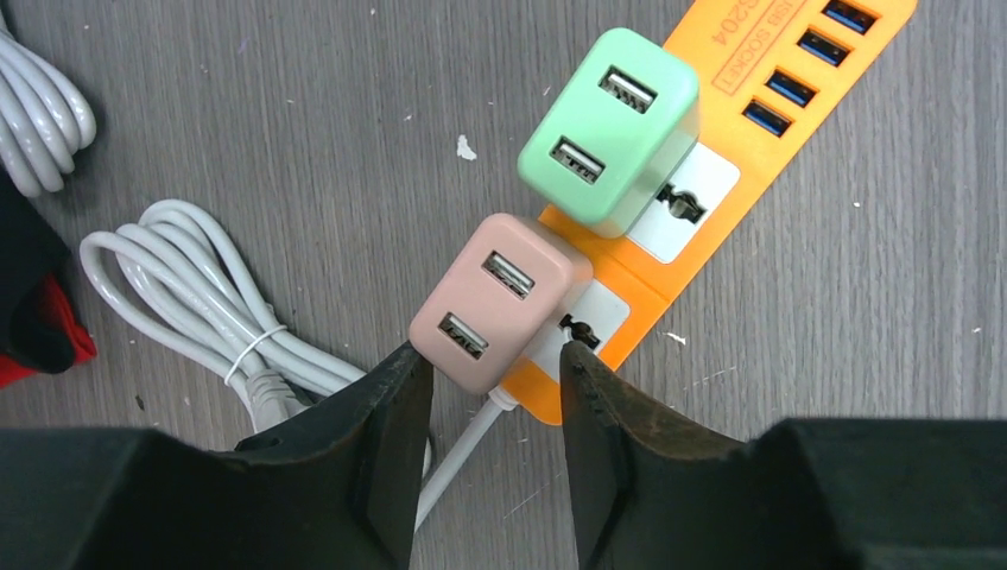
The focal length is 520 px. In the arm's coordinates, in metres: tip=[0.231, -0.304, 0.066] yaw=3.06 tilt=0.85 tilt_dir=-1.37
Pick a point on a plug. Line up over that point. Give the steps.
Plug: at (616, 133)
Spot straight below the gripper: (494, 349)
Gap right in the picture: about 0.036 m
Gap up in the picture: about 0.054 m
Picture right, in the arm's axes = (cos(yaw), sin(yaw)) = (cos(3.06), sin(3.06)) = (-0.997, 0.082)
Picture up, in the arm's axes = (-sin(yaw), cos(yaw)) = (-0.082, -0.997)
Move = gap right * picture right + gap up * picture up = 0.036 * (-0.997, 0.082) + 0.054 * (-0.082, -0.997) = (-0.040, -0.051) m
New position = tip + move = (0.231, -0.304) + (-0.040, -0.051) = (0.191, -0.355) m
Length of the move = sqrt((-0.040)^2 + (-0.051)^2) = 0.065 m
Lined up before the move (within 0.02 m)? 0.065 >= 0.02, so no
